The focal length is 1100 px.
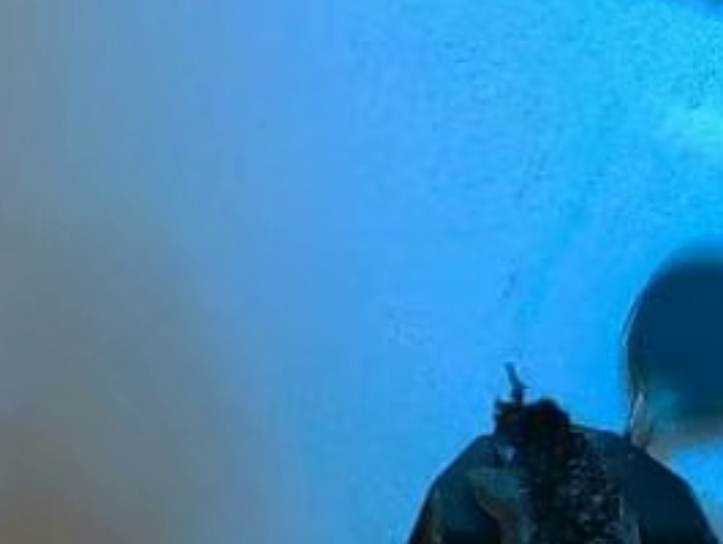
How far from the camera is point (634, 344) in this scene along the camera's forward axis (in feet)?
0.424

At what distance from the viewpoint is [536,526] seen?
0.274 feet

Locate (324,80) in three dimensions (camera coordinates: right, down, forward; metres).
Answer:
(-0.006, -0.032, 0.187)

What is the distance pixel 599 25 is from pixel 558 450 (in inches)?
3.06

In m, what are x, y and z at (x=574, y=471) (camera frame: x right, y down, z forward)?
(0.018, 0.017, 0.090)

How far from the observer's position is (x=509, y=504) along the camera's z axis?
8.6cm

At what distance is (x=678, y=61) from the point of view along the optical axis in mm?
140

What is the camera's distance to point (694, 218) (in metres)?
0.130

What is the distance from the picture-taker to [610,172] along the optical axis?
141mm

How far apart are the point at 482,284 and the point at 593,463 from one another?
6.1 centimetres

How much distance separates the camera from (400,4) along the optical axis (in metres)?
0.181

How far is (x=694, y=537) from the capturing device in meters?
0.084

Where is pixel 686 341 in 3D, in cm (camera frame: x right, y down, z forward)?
(3.7, 0.8, 12.4)

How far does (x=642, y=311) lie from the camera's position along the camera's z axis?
130 mm
